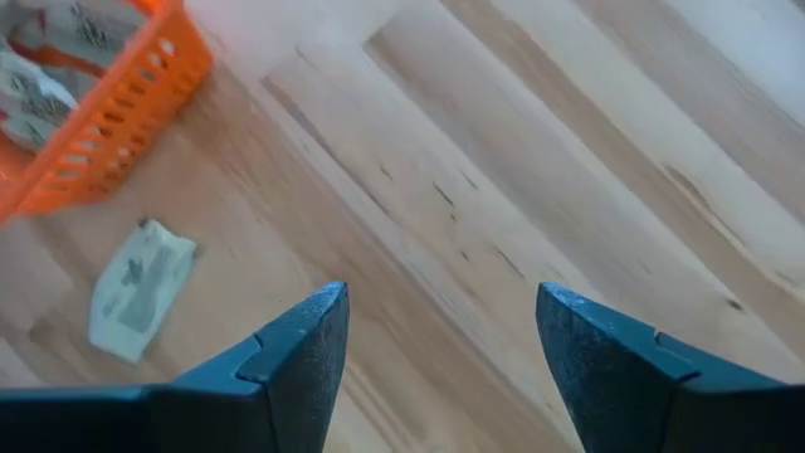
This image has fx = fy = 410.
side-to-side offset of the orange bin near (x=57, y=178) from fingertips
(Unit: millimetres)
The left/right displacement of the orange bin near (x=57, y=178) relative to the tool tip is 141mm left.
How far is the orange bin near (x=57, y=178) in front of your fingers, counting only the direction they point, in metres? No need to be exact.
Projected onto the approach axis, the distance from the fingertips to the orange bin near (x=57, y=178) comes to 0.05m.
